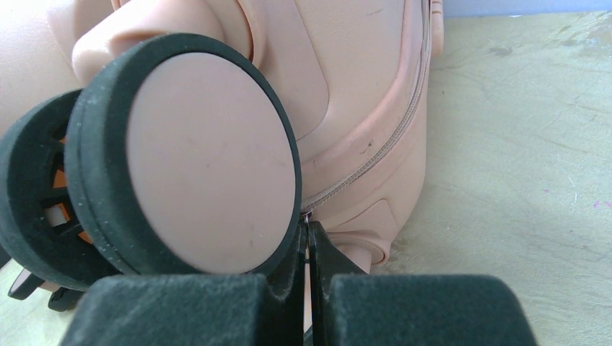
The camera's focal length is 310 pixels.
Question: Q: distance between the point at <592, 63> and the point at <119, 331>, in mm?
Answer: My estimate is 373 mm.

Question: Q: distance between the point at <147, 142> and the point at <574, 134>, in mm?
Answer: My estimate is 288 mm.

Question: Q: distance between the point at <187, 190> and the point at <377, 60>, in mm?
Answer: My estimate is 92 mm.

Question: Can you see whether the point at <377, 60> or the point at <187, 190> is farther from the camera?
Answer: The point at <377, 60> lies farther out.

